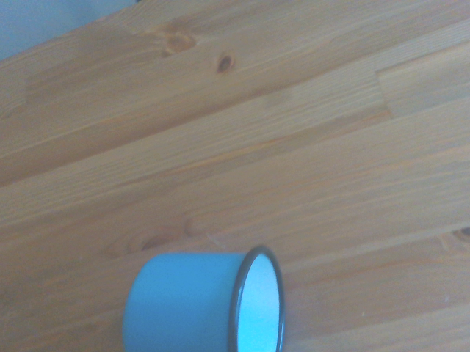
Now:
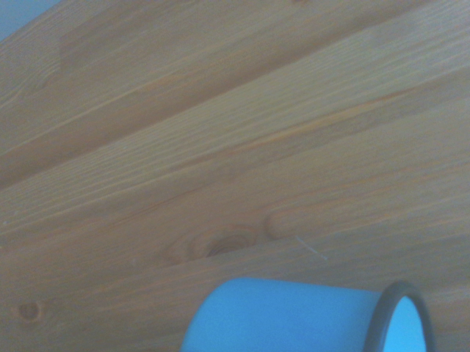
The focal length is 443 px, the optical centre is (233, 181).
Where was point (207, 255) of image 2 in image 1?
[141, 248]
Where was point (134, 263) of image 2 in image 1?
[81, 257]
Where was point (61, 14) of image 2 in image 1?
[28, 60]
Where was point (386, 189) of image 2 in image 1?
[266, 201]
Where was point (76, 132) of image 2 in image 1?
[36, 155]
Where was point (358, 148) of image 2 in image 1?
[250, 174]
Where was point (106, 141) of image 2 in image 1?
[63, 163]
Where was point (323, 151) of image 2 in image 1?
[228, 175]
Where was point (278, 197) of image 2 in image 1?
[196, 206]
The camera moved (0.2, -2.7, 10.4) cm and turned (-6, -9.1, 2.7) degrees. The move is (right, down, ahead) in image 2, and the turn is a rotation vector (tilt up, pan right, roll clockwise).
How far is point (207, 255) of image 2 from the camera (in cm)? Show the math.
Same point in image 1: (141, 248)
Lens distortion: small
Corrected for the turn = (141, 248) rotated by (6, 9.1, -2.7) degrees = (215, 203)
Parallax in y = 203 - 255 = -52 px
Pixels from centre = 203 - 181 = 22 px
Depth = (focal length × move down - pixels from centre × move ahead) / parallax = (443 × (-2.7) - 22 × 10.4) / (-52) = (-1196.1 - 228.8) / (-52) = -1424.9 / (-52) = 27.4 cm
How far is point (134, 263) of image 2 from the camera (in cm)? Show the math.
Same point in image 1: (81, 257)
Lens distortion: small
Corrected for the turn = (81, 257) rotated by (6, 9.1, -2.7) degrees = (160, 213)
Parallax in y = 213 - 263 = -50 px
Pixels from centre = 213 - 181 = 32 px
Depth = (focal length × move down - pixels from centre × move ahead) / parallax = (443 × (-2.7) - 32 × 10.4) / (-50) = (-1196.1 - 332.8) / (-50) = -1528.9 / (-50) = 30.6 cm
